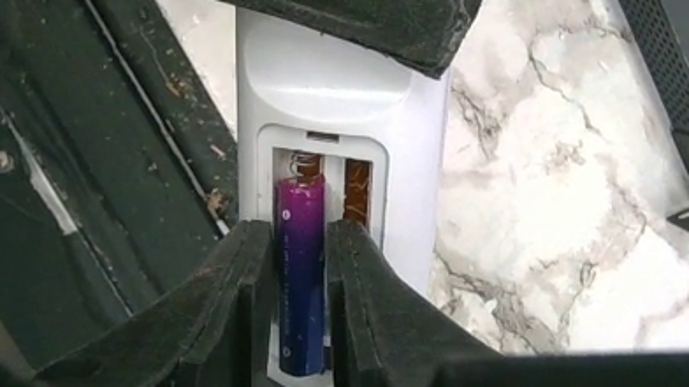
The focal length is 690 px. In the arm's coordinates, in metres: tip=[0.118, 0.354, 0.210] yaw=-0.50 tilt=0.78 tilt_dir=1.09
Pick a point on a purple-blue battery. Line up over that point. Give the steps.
Purple-blue battery: pixel (301, 197)
Where the gripper would land: (299, 235)
Error right in the image ~ 0.001 m
Error up in the image ~ 0.009 m
Image right, in the arm's axes = (cos(yaw), sin(yaw)) = (cos(-0.50), sin(-0.50)) = (0.878, -0.479)
Image up, in the arm's axes = (-sin(yaw), cos(yaw)) = (0.479, 0.878)
Move = error right * image right + error up * image up = 0.001 * (0.878, -0.479) + 0.009 * (0.479, 0.878) = (0.005, 0.007) m
Goal = tip + move = (0.118, 0.354) + (0.005, 0.007) = (0.123, 0.361) m
Distance to move = sqrt(0.005**2 + 0.007**2) = 0.009 m
Lined up before moving (within 0.02 m)? 0.009 < 0.02, so yes
